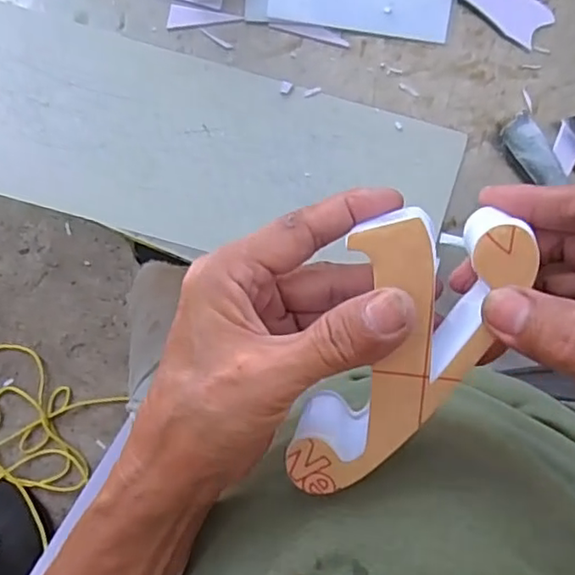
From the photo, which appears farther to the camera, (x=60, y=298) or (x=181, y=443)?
(x=60, y=298)

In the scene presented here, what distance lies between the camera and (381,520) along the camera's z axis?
0.253 metres

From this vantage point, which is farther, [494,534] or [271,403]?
[494,534]

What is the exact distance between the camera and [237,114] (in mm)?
456

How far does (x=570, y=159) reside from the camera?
451mm

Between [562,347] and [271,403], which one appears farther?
[271,403]

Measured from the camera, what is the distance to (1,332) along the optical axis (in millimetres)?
1254

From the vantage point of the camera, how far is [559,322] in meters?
0.205

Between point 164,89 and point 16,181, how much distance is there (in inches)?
5.29

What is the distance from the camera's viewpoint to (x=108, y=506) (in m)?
0.243

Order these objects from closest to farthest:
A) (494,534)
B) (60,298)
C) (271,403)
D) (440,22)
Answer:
(271,403)
(494,534)
(440,22)
(60,298)

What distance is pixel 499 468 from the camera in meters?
0.285

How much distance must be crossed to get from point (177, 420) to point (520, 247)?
143 mm

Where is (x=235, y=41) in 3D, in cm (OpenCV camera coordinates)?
(-3.9, -18.4, 45.2)

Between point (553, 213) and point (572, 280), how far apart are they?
0.037 m

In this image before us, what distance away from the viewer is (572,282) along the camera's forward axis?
10.20 inches

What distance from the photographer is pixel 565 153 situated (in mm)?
452

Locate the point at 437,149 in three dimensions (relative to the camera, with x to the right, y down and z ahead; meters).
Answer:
(0.113, -0.104, 0.456)

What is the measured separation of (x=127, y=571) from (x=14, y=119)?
348 mm

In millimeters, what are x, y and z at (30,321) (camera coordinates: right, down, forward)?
(-535, 71, 1255)

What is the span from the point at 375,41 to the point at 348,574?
36.4 cm

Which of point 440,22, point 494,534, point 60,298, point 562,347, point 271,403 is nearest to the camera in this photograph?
point 562,347

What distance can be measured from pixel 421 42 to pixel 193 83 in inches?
6.76
